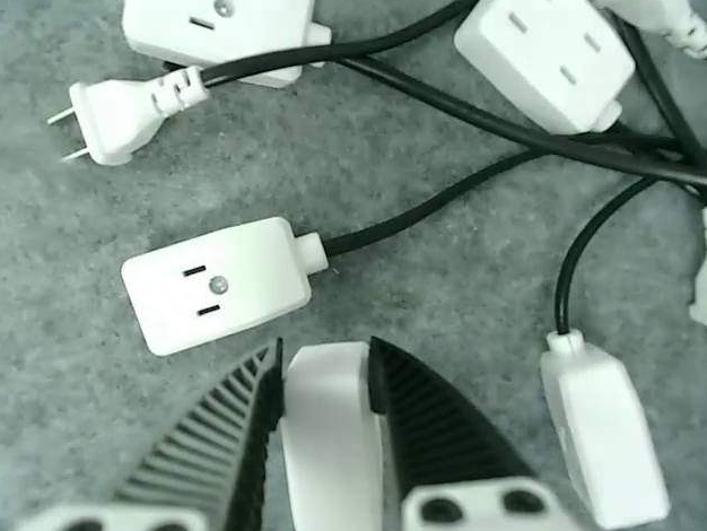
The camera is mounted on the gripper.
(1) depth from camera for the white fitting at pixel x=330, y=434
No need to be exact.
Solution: 5 in.
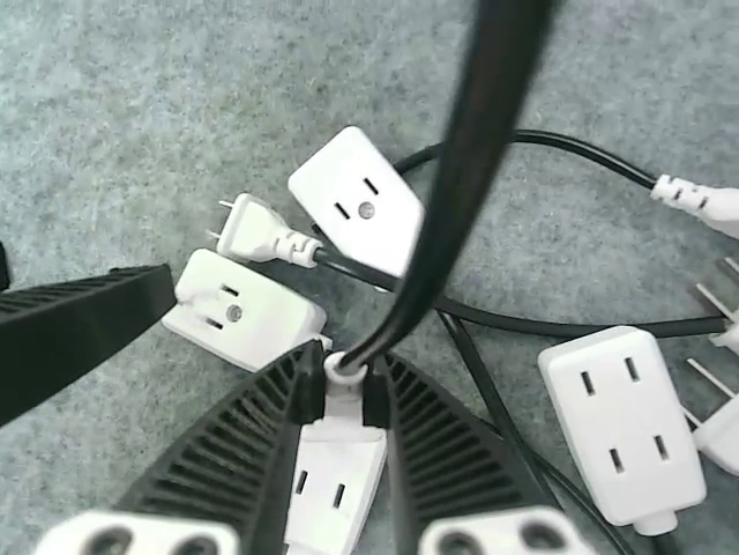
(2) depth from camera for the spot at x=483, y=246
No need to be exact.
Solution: 7 in.
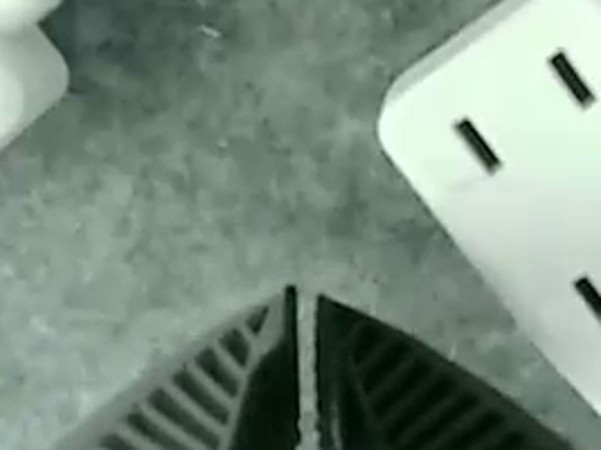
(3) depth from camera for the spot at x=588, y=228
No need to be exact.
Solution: 4 in.
